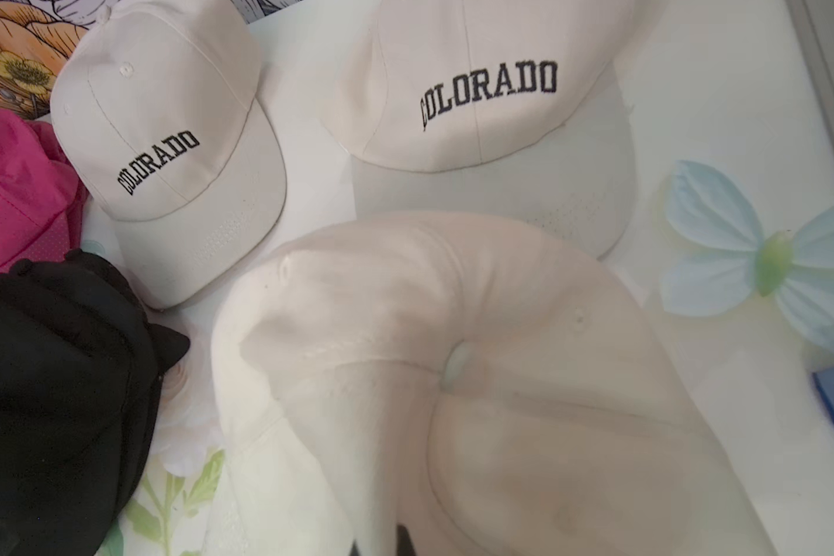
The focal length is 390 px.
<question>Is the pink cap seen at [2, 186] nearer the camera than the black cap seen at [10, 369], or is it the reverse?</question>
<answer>the black cap</answer>
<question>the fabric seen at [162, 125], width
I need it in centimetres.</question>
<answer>16.4 centimetres</answer>
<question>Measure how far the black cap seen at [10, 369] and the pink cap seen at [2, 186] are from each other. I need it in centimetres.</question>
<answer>23.2 centimetres</answer>
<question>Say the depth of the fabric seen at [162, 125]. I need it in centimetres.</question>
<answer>29.6 centimetres</answer>
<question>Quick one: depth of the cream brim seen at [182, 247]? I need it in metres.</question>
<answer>0.341 metres</answer>
